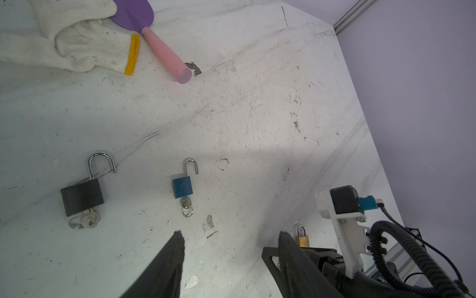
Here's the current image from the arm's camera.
With the photo rotated by two full turns, is the black padlock seen at (81, 196) to the left or right of the brass padlock seen at (303, 239)? Left
Scanning upward from the bottom edge of the image, which of the white knit glove seen at (81, 45) or the brass padlock seen at (303, 239) do you hit last? The white knit glove
If pixels are streamed from the bottom row upward, does the black padlock seen at (81, 196) arrive after the white knit glove seen at (81, 45)? No
Viewed from the camera, which direction does the white knit glove seen at (81, 45) move if it trades places with the brass padlock seen at (303, 239): right or left? Right
For someone looking through this camera's viewfinder, is the white knit glove seen at (81, 45) on their left or right? Left
